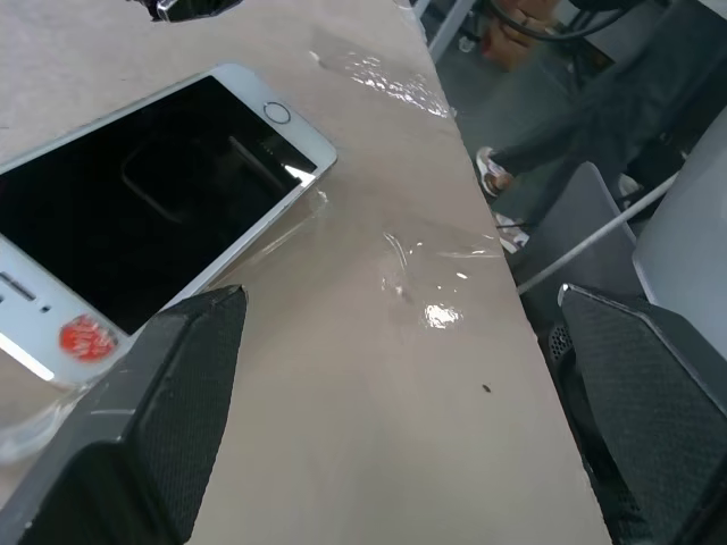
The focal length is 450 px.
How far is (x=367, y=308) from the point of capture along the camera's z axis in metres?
0.154

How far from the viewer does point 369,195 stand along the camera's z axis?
7.50 inches

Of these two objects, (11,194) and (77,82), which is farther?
(77,82)

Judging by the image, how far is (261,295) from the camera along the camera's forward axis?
0.138 m

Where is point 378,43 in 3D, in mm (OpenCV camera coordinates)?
(9, -147, 283)

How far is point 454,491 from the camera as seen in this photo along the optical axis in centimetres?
12.7

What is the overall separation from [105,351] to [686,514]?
115mm

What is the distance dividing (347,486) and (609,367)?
0.069 metres

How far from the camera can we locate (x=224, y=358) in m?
0.086

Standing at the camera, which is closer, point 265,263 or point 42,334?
point 42,334

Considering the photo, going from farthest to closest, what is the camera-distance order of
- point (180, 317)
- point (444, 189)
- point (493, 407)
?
point (444, 189) → point (493, 407) → point (180, 317)

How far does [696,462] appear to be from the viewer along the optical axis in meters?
0.062

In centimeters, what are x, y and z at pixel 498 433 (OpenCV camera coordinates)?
(4.4, 5.3, 14.7)

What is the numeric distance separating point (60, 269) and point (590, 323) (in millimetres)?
124

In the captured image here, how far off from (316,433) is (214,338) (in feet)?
0.167

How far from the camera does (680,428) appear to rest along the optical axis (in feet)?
0.213

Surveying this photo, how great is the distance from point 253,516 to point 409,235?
0.397ft

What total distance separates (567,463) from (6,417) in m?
0.160

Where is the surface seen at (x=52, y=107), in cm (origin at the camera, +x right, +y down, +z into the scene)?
(-10.0, -5.4, 14.2)

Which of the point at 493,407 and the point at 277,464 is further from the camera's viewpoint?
the point at 493,407

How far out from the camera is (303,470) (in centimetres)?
11.1

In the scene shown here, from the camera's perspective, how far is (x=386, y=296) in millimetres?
162

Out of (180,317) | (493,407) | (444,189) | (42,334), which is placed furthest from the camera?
(444,189)
